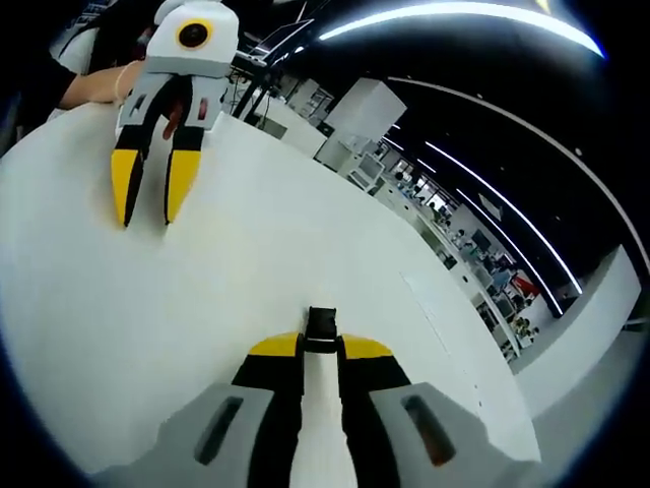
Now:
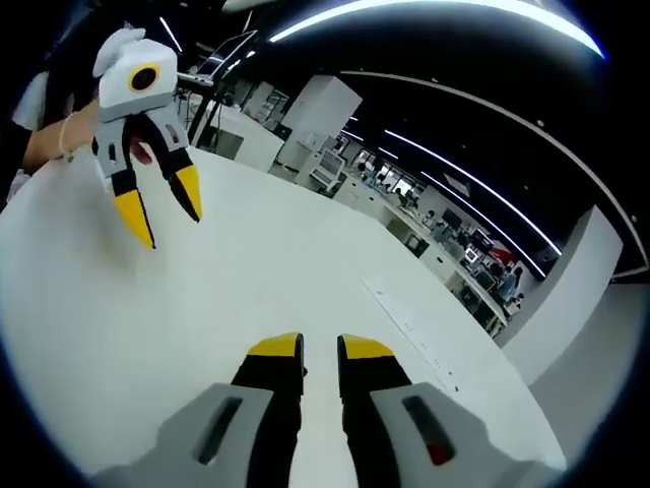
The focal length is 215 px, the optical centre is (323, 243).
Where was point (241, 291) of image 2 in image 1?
[281, 254]
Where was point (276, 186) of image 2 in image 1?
[321, 171]
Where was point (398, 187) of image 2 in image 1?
[432, 201]
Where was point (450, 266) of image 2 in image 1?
[474, 287]
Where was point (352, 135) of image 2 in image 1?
[393, 143]
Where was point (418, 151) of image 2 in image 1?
[456, 168]
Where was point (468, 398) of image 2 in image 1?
[488, 416]
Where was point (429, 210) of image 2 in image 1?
[459, 229]
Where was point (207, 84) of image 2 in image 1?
[260, 64]
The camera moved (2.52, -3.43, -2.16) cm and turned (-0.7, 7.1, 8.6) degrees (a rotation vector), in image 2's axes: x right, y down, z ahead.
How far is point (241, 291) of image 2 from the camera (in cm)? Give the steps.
Same point in image 1: (281, 254)
Lens distortion: too large to triangulate
Estimated depth ≈ 20.5 cm
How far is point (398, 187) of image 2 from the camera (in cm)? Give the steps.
Same point in image 1: (432, 201)
Lens distortion: too large to triangulate
Estimated depth ≈ 496.1 cm
